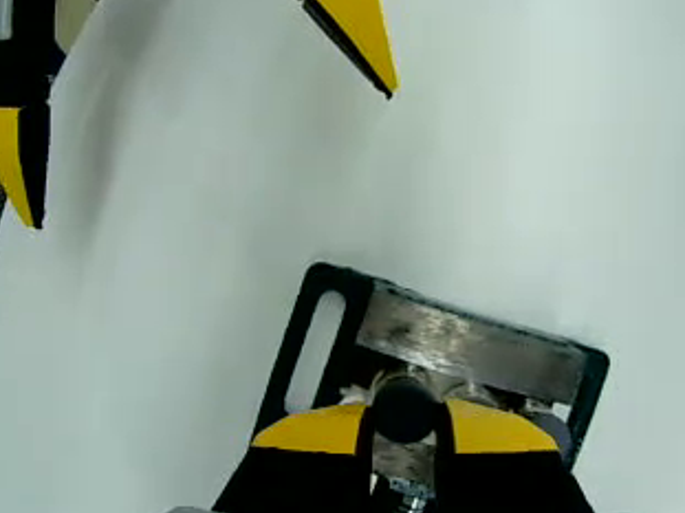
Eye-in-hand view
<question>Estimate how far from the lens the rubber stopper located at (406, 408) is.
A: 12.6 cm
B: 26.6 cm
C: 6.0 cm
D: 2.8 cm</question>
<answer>A</answer>
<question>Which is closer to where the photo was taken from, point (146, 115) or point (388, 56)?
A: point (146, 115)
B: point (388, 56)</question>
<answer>B</answer>
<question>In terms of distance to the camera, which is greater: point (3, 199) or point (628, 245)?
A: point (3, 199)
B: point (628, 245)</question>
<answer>A</answer>
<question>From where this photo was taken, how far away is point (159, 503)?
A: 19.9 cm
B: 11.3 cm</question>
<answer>A</answer>
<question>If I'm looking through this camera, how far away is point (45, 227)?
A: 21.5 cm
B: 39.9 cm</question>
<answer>A</answer>
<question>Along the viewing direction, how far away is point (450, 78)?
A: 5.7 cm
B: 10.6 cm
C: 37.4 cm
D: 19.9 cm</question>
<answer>D</answer>
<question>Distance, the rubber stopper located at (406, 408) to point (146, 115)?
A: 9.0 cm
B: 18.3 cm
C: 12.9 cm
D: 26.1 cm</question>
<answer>B</answer>
